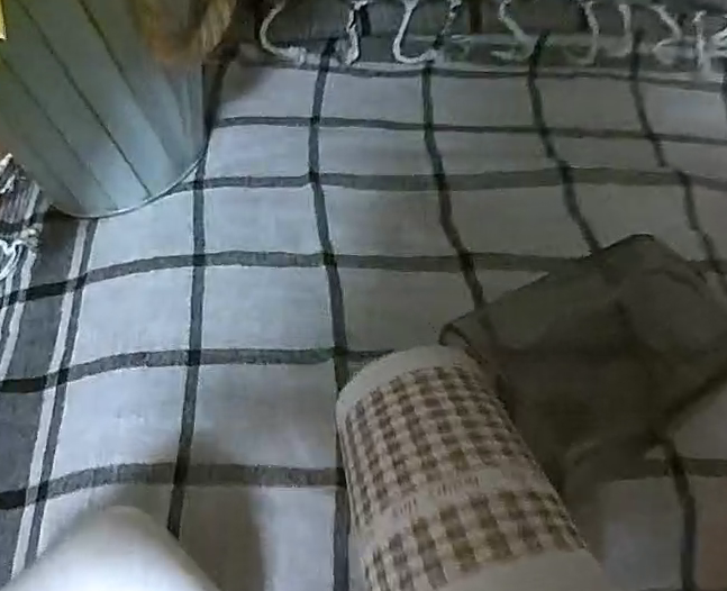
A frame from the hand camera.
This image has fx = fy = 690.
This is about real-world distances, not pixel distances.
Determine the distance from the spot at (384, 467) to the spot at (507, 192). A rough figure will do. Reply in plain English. The vector from the spot at (384, 467) to the spot at (507, 192) has a length of 18 centimeters.
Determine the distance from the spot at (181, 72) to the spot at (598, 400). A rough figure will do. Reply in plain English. The vector from the spot at (181, 72) to the spot at (598, 400) has a length of 23 centimeters.
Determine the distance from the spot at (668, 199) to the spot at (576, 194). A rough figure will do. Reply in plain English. The vector from the spot at (668, 199) to the spot at (576, 194) has a length of 5 centimeters.
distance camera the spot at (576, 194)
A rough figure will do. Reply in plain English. By my estimate, the spot at (576, 194) is 32 centimeters from the camera.
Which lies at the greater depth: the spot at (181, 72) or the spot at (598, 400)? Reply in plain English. Of the spot at (181, 72) and the spot at (598, 400), the one sitting further away is the spot at (181, 72).
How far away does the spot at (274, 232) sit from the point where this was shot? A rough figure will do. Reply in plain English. By my estimate, the spot at (274, 232) is 32 centimeters from the camera.
